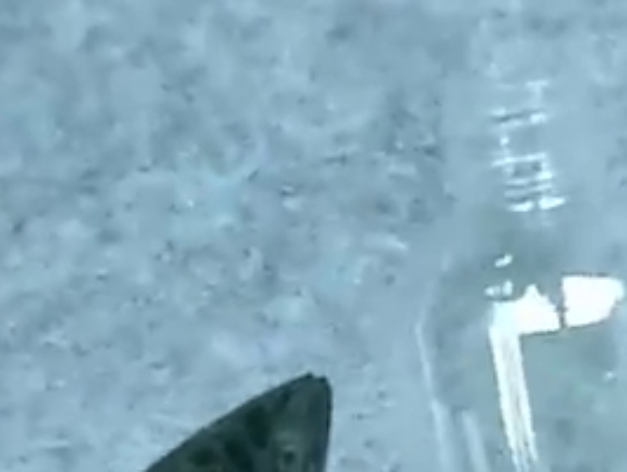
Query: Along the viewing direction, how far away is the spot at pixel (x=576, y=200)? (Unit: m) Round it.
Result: 0.14
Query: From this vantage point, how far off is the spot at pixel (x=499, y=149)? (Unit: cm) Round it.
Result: 14
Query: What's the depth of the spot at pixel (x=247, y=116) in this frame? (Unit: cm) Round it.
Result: 14
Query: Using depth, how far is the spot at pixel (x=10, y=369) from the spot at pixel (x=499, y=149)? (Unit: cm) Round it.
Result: 8
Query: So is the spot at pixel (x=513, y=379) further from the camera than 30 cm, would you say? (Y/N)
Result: N.
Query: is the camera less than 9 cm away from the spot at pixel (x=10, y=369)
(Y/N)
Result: N.
